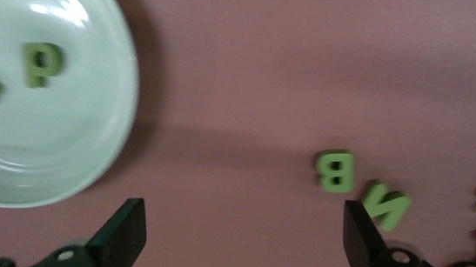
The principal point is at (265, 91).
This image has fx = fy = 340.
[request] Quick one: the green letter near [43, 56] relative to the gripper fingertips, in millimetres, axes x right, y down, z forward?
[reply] (-151, -87, 77)
